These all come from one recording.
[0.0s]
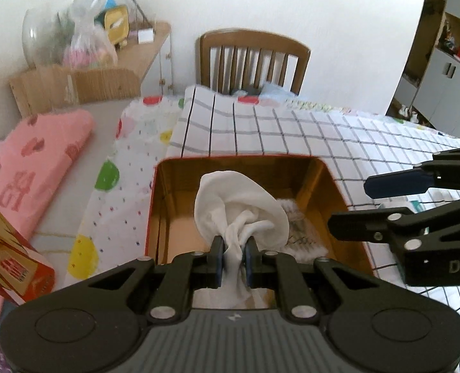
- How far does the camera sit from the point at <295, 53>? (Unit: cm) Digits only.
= 83.3
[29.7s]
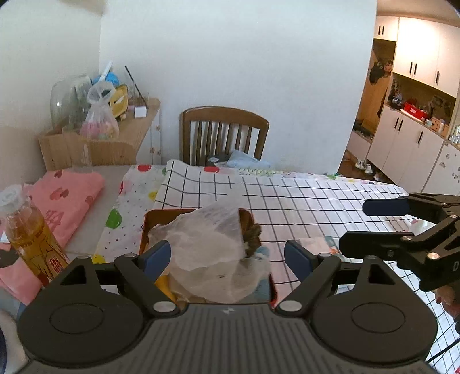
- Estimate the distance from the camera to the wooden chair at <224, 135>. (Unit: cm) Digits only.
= 117.9
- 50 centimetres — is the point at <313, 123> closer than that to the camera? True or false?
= false
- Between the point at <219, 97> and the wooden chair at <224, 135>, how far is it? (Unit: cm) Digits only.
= 21.8
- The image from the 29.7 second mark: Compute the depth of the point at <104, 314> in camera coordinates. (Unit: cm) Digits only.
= 4.9
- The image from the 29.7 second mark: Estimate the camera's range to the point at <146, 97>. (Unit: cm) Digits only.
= 101.7
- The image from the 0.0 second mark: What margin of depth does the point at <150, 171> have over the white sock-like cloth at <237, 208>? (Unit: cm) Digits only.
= 13.4
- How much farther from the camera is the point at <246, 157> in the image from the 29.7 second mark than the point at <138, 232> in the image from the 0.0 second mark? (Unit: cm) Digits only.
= 86.8
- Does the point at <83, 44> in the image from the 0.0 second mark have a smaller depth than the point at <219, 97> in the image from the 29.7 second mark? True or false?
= true
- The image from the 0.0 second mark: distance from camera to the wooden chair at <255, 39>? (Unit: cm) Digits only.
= 84.7
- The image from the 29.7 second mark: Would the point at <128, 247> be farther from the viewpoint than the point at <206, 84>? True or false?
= false
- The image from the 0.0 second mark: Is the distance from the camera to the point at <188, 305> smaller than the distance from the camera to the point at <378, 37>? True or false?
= true
